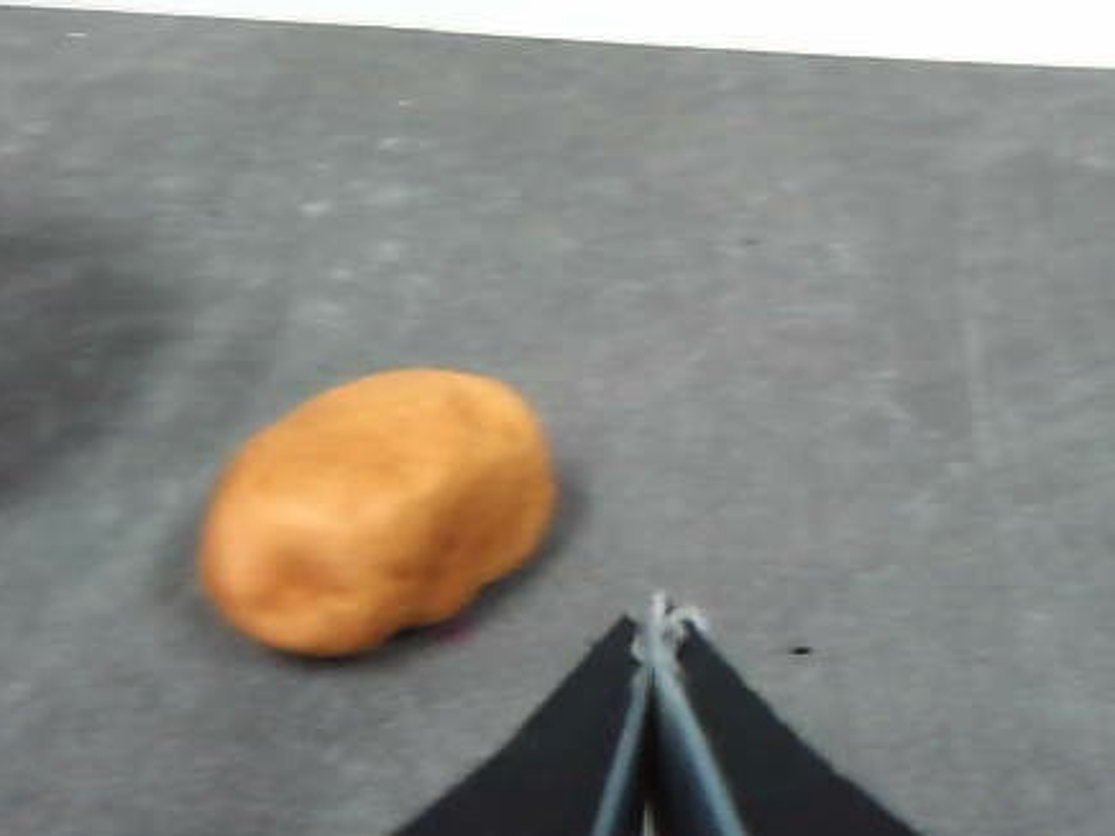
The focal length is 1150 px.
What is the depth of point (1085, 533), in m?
0.339
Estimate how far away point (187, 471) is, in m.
0.340
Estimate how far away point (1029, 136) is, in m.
0.617
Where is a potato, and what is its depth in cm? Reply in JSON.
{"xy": [382, 507], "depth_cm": 25.7}
